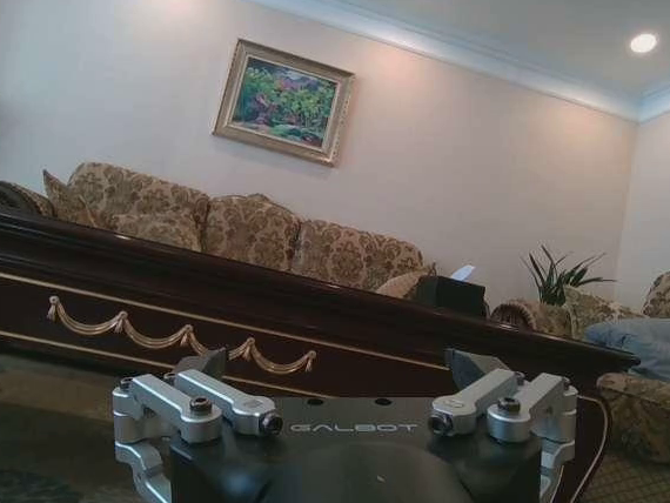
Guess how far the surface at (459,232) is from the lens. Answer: approximately 297.2 centimeters
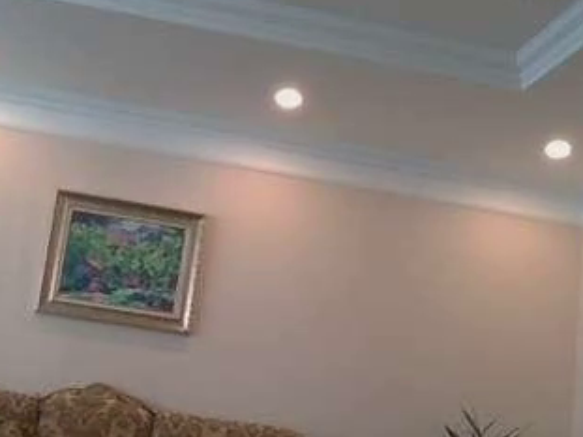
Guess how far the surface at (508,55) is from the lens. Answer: approximately 316.5 centimeters
